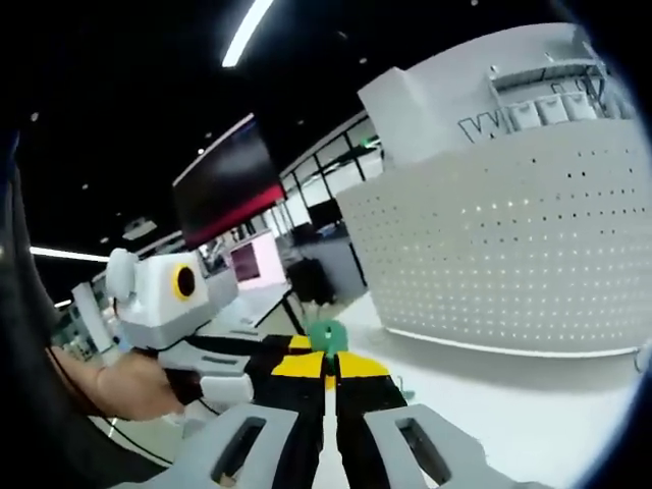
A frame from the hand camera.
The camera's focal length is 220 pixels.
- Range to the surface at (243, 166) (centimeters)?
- About 65.9 centimeters from the camera.
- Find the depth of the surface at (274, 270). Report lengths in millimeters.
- Approximately 838 millimeters.
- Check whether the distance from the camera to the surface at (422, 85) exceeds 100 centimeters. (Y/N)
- Y.
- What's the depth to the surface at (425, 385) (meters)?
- That's 0.316 meters.
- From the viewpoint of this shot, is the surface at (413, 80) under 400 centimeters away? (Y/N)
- Y.
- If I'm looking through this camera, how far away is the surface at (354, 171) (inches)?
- Around 159.0 inches.
